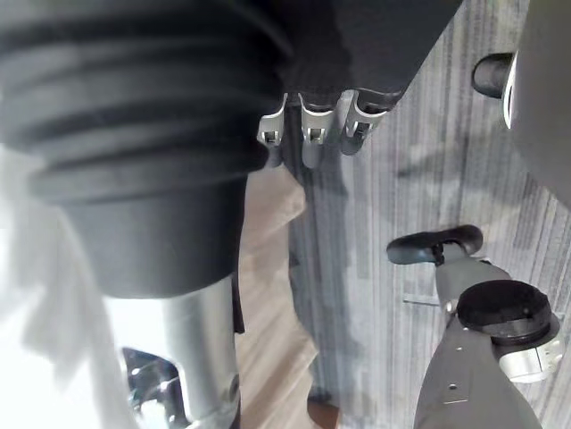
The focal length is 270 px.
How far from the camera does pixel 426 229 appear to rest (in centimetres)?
64.4

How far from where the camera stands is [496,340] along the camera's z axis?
26.3 cm

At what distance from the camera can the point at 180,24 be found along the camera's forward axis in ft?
0.141

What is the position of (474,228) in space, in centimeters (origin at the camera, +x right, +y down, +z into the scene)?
(36.9, 0.6, 51.1)

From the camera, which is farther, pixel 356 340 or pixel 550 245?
pixel 356 340

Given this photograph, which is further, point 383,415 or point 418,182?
point 383,415

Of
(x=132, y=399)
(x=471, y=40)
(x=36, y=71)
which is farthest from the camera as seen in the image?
(x=471, y=40)

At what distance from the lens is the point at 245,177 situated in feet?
0.198

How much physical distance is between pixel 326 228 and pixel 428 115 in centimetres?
33.7

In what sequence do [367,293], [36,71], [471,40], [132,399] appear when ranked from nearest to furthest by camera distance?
[36,71]
[132,399]
[471,40]
[367,293]

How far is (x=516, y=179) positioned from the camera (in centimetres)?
55.6

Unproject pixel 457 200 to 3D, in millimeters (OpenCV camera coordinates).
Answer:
(399, -54, 605)

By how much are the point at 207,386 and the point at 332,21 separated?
0.090 m

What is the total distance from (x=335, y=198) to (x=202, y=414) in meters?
0.652

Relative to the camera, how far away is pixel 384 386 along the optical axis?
873 mm

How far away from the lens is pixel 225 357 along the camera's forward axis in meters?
0.066

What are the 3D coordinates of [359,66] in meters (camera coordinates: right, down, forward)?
(0.024, -0.046, 0.080)

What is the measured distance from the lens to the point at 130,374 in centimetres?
6.1

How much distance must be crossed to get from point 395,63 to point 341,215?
2.073ft

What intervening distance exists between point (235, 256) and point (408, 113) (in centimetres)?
62.0

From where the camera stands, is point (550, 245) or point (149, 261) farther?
point (550, 245)

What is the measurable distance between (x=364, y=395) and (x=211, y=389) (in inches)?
41.30

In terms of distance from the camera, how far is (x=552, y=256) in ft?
1.941
